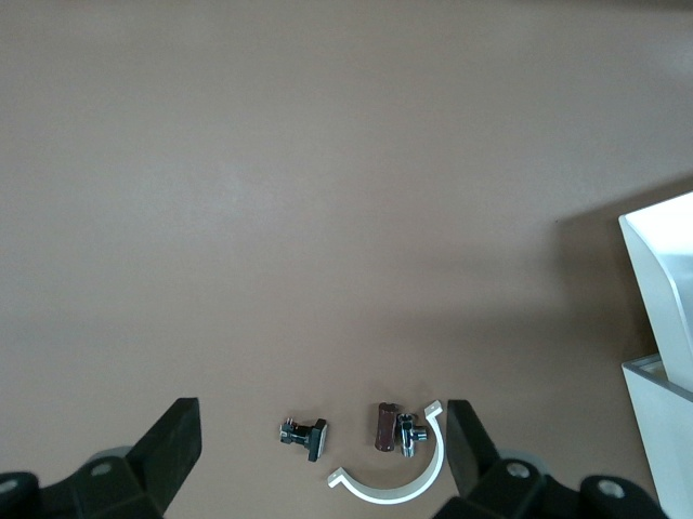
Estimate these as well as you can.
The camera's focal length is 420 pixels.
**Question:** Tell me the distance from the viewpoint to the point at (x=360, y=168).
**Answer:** 584 mm

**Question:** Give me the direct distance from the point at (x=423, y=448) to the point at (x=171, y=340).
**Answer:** 401 mm

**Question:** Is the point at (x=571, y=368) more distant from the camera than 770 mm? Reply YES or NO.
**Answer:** NO

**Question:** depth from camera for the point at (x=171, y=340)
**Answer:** 607 mm

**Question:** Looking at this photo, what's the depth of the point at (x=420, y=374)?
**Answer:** 606 mm

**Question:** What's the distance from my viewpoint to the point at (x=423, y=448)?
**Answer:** 613 mm

